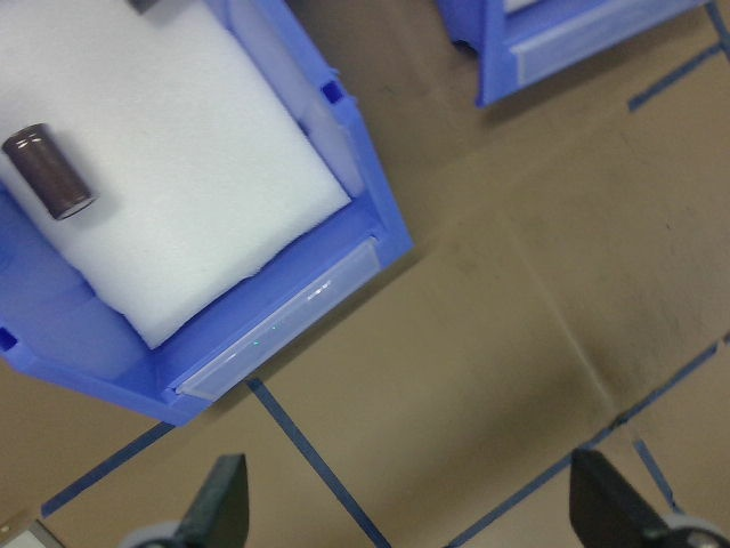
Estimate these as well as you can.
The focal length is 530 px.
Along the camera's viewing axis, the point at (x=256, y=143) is 35.6 cm out.
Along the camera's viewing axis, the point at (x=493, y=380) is 44.5 cm out.
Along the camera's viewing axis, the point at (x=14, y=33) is 32.2 cm out.
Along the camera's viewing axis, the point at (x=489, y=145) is 41.4 cm out.
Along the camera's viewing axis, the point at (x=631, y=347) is 46.5 cm out.
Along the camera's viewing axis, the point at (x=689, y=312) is 47.1 cm out.
